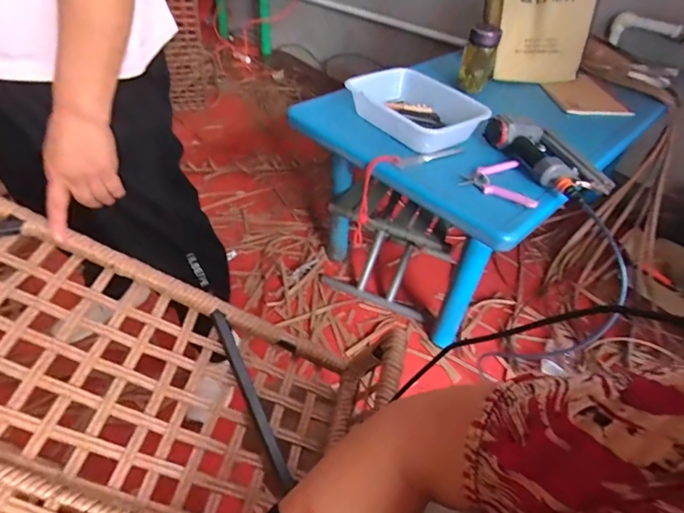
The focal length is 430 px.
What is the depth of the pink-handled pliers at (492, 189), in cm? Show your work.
Edges: (460, 182), (537, 206)
Actual span parallel to the image plane ~ 17.5 cm
Span in pixels = sqrt((537 - 460)**2 + (206 - 182)**2) = 81 px
Distance = focal length * actual span / span in pixels = 430 * 17.5 / 81 = 92.9 cm
